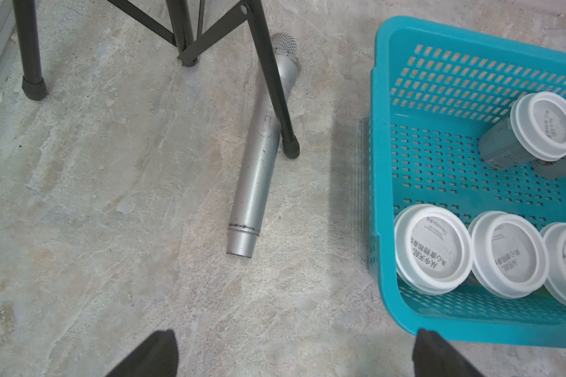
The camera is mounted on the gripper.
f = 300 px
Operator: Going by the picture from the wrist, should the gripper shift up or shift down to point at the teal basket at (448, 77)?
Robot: up
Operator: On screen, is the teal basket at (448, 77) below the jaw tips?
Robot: no
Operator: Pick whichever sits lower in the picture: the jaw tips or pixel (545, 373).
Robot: pixel (545, 373)
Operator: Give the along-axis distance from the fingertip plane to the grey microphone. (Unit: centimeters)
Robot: 22.1 cm
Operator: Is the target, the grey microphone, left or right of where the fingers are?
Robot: left
